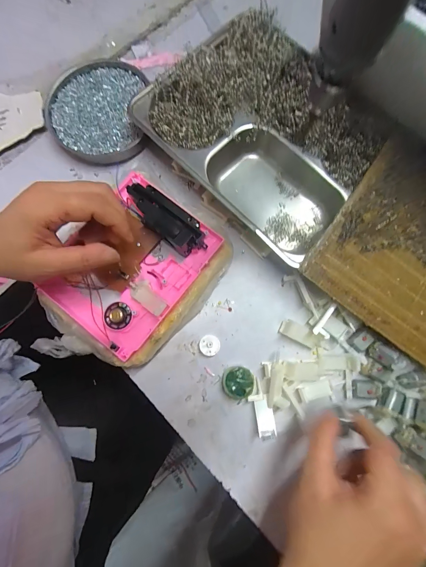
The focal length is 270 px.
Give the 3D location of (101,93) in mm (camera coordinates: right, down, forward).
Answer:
(-147, -250, 360)

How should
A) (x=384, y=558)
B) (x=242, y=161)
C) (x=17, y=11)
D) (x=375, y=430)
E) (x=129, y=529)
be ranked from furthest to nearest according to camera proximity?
(x=129, y=529)
(x=17, y=11)
(x=242, y=161)
(x=375, y=430)
(x=384, y=558)

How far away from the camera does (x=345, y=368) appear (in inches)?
11.89

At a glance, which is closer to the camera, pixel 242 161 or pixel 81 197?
pixel 81 197

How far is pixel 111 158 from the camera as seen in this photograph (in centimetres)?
34.7

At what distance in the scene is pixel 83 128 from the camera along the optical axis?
35.4 cm

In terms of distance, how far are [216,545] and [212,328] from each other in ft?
1.836

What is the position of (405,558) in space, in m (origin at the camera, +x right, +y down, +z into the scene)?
(0.119, 0.170, 0.169)

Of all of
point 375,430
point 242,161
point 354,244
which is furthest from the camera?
point 242,161

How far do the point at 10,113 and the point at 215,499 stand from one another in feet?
2.846

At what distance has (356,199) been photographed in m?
0.292

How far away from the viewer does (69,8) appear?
0.397m

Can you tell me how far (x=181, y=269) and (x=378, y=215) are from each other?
0.218 m

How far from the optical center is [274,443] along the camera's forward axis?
29.4cm

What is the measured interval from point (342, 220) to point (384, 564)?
0.881 ft

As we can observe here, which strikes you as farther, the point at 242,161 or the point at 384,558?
the point at 242,161

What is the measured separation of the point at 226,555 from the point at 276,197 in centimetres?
70.0

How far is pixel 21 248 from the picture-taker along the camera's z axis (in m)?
0.210

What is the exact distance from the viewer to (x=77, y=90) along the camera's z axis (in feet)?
1.186

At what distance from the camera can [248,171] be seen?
1.123ft

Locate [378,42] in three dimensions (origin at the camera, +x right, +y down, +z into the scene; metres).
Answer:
(0.085, -0.124, 0.141)

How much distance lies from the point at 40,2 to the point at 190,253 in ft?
1.452

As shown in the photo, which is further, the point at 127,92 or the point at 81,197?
the point at 127,92
